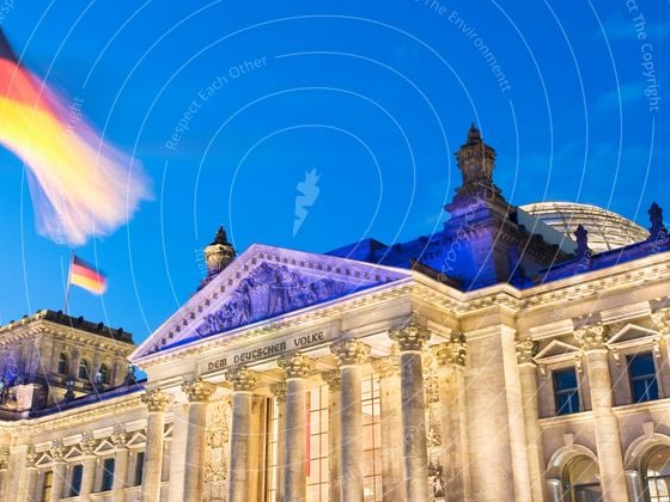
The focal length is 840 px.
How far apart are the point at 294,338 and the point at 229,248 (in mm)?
16863

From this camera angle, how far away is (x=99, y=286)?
59220 millimetres

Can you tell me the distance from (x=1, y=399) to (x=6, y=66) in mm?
55018

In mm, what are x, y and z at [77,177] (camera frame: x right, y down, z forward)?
(-7921, -2259, 25603)

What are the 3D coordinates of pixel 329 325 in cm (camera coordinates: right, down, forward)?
(-29, 394, 4454)

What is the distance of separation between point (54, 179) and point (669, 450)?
29.0 metres

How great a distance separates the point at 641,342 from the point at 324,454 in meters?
18.4

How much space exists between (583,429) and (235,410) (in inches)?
734

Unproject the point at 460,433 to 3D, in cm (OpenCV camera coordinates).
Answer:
(613, 896, 4186)

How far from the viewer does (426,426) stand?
43.4 metres

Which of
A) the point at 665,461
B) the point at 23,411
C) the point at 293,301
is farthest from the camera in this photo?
the point at 23,411

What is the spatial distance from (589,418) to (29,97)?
29.0 meters

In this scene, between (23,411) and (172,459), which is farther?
(23,411)

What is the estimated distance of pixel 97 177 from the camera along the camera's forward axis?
2674 cm

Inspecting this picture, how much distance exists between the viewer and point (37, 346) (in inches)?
3048

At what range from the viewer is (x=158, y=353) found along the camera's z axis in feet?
171

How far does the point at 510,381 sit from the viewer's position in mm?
42086

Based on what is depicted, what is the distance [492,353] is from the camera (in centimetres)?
4247

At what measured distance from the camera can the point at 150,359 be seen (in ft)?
172

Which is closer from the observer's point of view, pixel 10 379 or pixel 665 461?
pixel 665 461

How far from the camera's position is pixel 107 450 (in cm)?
6368

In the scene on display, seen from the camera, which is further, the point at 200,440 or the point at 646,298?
the point at 200,440

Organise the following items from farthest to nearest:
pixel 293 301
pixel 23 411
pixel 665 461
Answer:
pixel 23 411
pixel 293 301
pixel 665 461
